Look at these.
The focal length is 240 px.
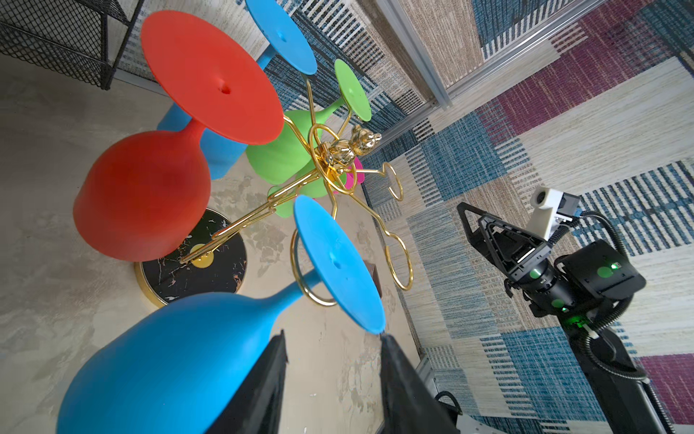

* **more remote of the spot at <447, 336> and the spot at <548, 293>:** spot at <447, 336>
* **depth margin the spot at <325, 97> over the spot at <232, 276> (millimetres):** 277
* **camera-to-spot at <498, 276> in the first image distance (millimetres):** 723
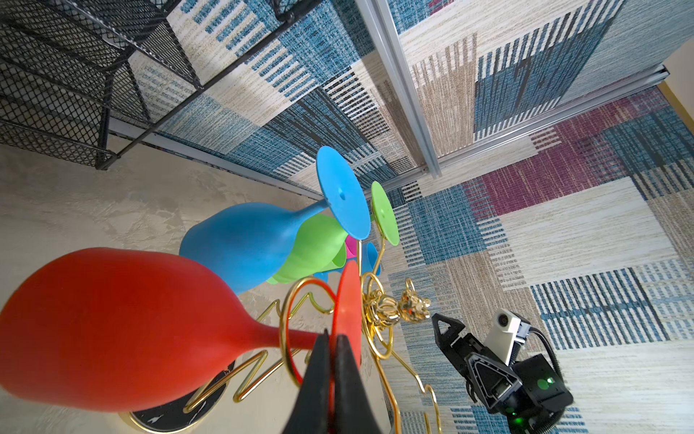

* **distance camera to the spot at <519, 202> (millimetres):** 737
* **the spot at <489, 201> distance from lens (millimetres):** 775
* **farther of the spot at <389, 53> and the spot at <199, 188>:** spot at <199, 188>
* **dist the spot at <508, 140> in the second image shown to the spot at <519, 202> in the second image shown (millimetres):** 185
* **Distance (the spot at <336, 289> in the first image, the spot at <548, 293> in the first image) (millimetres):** 435
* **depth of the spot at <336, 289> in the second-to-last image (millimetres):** 116
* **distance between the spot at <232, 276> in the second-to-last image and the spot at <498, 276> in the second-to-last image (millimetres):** 739
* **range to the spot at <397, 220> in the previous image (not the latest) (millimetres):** 927
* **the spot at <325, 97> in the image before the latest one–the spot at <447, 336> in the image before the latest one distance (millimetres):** 806
